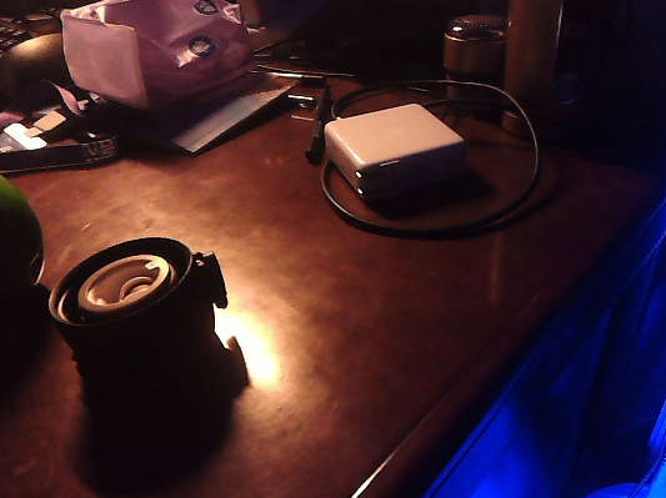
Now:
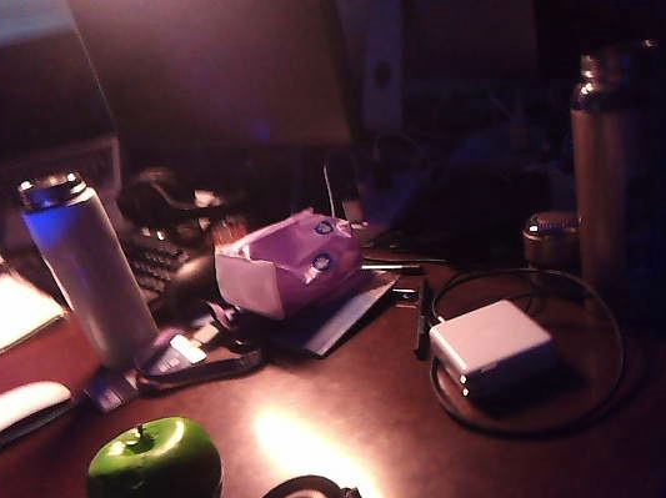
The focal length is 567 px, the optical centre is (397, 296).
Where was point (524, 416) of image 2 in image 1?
[422, 218]
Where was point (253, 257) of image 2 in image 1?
[108, 20]
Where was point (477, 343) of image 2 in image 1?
[377, 141]
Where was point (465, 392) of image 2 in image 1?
[359, 192]
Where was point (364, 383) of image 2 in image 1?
[241, 181]
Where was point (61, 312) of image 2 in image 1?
out of view
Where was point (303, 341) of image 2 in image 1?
[171, 136]
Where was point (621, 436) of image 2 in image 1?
[526, 239]
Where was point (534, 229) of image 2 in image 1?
[457, 29]
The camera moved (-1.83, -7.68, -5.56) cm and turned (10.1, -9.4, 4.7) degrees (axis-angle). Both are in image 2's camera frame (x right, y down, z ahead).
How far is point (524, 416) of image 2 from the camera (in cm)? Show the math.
Match in image 1: (422, 218)
Lens distortion: small
Without the rotation = (422, 218) rotated by (-10.1, 9.4, -4.7) degrees = (514, 312)
Parallax in y = 312 − 416 = -104 px
Pixels from centre = 312 − 296 = 16 px
Depth = (focal length × move down − pixels from centre × move ahead) ÷ parallax = (567 × (-7.68) − 16 × (-5.56)) ÷ (-104) = (-4354.56 − (-88.96)) ÷ (-104) = -4265.6 ÷ (-104) = 41.0 cm
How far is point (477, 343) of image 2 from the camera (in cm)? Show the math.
Match in image 1: (377, 141)
Lens distortion: small
Without the rotation = (377, 141) rotated by (-10.1, 9.4, -4.7) degrees = (461, 242)
Parallax in y = 242 − 343 = -101 px
Pixels from centre = 242 − 296 = -54 px
Depth = (focal length × move down − pixels from centre × move ahead) ÷ parallax = (567 × (-7.68) − (-54) × (-5.56)) ÷ (-101) = (-4354.56 − 300.24) ÷ (-101) = -4654.8 ÷ (-101) = 46.1 cm
